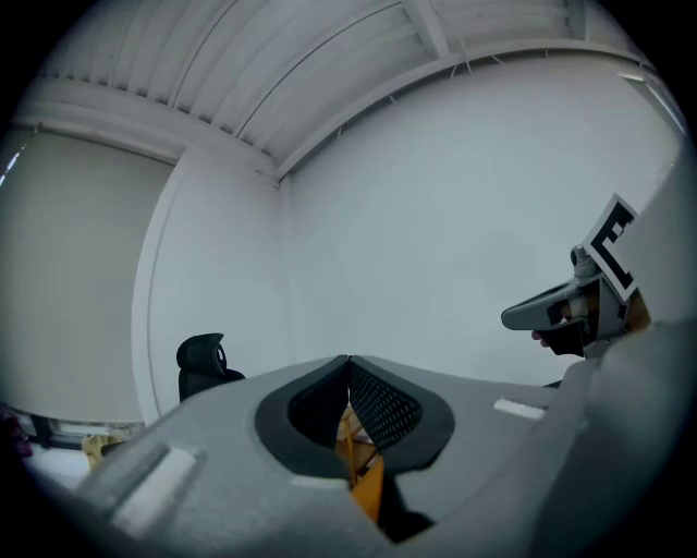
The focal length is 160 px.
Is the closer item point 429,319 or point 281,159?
point 429,319

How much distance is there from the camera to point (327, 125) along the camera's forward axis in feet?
3.752

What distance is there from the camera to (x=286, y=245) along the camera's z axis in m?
1.351

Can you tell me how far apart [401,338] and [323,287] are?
56.3 cm

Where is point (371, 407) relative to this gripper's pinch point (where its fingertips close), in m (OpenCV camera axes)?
(0.006, 0.025, -0.025)

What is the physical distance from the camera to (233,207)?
48.27 inches

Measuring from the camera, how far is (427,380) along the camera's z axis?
0.071 meters

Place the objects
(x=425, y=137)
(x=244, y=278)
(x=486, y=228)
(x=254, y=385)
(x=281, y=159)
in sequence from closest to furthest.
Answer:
1. (x=254, y=385)
2. (x=486, y=228)
3. (x=425, y=137)
4. (x=244, y=278)
5. (x=281, y=159)

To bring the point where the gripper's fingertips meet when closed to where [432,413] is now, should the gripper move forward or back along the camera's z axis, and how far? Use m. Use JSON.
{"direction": "back", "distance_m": 0.062}

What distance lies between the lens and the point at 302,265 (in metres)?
1.202

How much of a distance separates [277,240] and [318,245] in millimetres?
628

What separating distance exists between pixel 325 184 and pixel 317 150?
21.80 inches

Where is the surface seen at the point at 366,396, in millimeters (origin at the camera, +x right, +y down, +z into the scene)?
(11, 73, 89)

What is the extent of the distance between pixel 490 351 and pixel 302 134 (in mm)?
2162

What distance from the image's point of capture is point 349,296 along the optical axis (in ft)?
3.063

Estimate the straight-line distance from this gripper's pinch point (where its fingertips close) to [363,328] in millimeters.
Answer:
773

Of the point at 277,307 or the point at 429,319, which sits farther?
the point at 277,307

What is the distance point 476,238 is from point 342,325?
2.674ft

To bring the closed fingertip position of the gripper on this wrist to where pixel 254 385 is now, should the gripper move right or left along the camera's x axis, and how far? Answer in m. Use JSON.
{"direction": "left", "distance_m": 0.054}

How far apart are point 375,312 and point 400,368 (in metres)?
0.761

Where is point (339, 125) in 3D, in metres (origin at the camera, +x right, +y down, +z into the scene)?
(-0.090, -1.351, 1.154)

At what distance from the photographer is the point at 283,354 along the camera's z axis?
1.176m

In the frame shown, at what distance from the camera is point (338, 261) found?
3.361ft

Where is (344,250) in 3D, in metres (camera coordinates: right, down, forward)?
(-0.029, -0.173, 1.010)

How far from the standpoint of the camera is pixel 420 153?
82.0 centimetres

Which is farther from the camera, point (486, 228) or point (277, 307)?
point (277, 307)

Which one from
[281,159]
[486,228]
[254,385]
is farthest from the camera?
[281,159]
